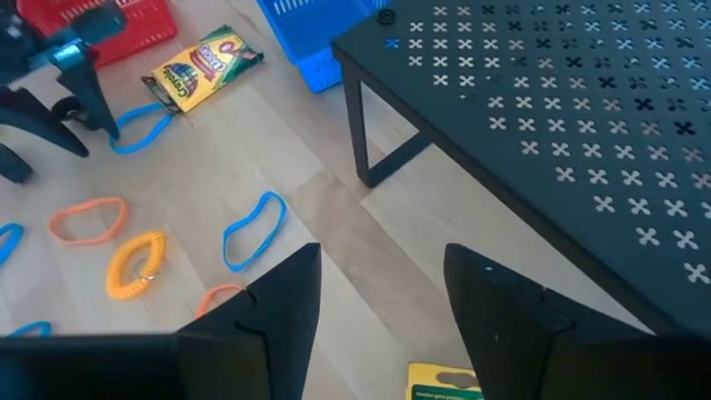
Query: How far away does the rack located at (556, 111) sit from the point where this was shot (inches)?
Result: 5.7
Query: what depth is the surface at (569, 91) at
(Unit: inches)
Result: 5.8
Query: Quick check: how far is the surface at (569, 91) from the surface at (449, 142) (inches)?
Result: 2.2
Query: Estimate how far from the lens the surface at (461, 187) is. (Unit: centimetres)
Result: 30.1
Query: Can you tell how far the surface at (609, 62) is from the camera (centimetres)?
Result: 15.3
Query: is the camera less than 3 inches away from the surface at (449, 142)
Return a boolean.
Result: False
